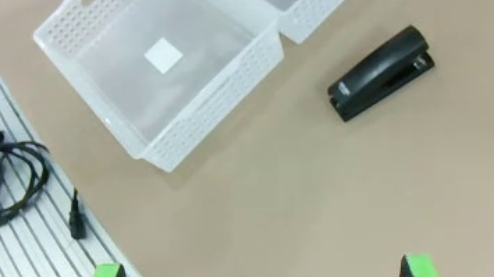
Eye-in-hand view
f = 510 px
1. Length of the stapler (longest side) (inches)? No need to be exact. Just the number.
5
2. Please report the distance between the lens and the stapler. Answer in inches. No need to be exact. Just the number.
20
